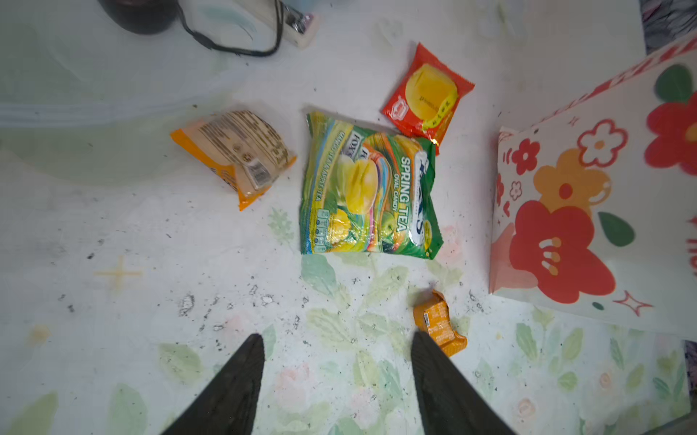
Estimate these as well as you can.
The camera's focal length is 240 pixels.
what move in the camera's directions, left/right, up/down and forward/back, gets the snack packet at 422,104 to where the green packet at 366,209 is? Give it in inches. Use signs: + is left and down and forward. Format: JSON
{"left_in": 2.7, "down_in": 4.5, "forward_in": -1.6}
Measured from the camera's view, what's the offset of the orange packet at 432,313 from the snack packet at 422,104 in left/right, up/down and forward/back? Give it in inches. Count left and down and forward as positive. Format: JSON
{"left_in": -0.2, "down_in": 8.6, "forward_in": -0.7}
